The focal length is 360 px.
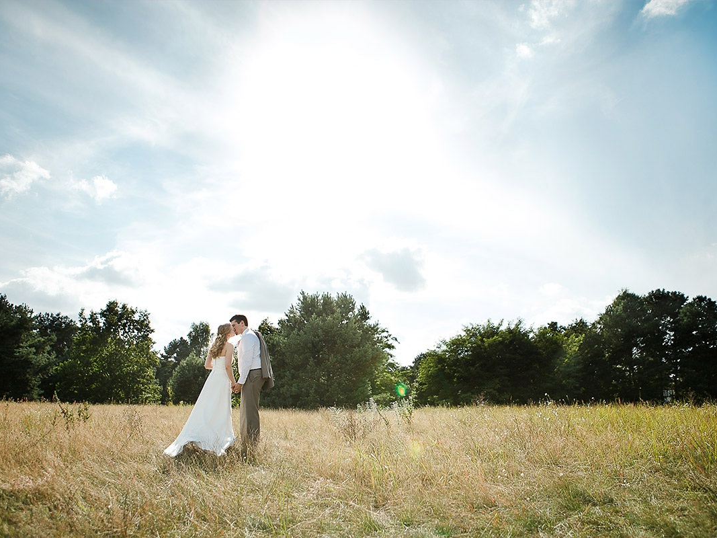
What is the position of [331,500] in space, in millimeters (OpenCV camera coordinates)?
(-289, 2529, 3907)

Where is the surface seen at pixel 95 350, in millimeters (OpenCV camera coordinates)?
(-23103, 7258, 32273)

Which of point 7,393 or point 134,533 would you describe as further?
point 7,393

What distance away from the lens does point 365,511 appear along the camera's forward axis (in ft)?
11.9

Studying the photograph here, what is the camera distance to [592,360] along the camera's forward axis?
29.7m

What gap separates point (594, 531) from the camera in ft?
10.2

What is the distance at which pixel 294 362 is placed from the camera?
2231 cm

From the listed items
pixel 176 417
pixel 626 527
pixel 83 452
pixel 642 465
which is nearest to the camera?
pixel 626 527

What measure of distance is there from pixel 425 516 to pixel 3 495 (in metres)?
4.41

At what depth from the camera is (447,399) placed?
25734mm

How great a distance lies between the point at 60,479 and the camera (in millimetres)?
4116

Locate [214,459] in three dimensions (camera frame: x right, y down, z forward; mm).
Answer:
(-2141, 2866, 5411)

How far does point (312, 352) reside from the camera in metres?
22.7

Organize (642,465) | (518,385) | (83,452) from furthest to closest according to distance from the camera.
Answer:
(518,385) → (83,452) → (642,465)

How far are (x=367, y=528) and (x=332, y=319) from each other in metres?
19.4

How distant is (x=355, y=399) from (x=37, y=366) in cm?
2943

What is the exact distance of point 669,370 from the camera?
92.4 feet

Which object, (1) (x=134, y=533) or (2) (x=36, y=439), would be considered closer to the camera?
(1) (x=134, y=533)

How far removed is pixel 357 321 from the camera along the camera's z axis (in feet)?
77.3

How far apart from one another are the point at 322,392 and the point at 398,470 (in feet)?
58.5

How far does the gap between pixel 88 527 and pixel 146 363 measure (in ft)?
114

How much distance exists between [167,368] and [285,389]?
145 ft

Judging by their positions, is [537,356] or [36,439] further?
[537,356]
